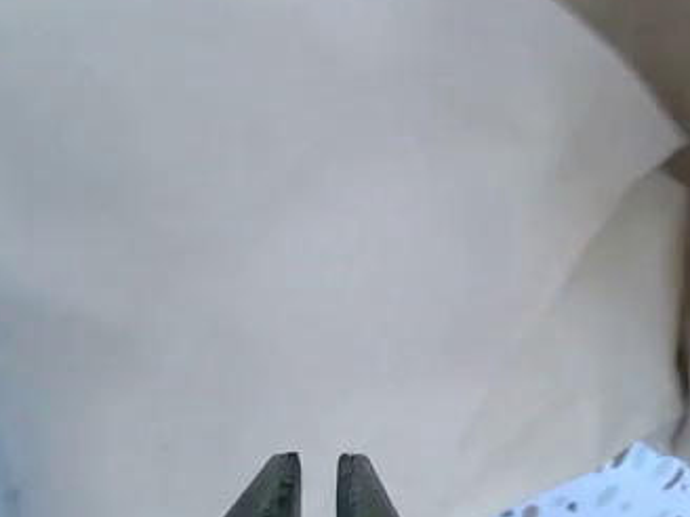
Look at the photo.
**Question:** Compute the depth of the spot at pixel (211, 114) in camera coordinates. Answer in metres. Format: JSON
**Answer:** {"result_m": 0.259}

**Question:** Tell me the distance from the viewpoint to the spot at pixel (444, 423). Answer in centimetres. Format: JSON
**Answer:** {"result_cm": 31.2}

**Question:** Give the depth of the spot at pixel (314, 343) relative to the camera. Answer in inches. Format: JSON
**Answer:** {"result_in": 11.0}

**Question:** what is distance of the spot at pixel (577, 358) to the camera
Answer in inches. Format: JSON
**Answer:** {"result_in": 13.2}

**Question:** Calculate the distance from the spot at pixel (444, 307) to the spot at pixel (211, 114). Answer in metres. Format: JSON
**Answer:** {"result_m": 0.107}

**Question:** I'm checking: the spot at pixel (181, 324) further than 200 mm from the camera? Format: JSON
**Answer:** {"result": true}

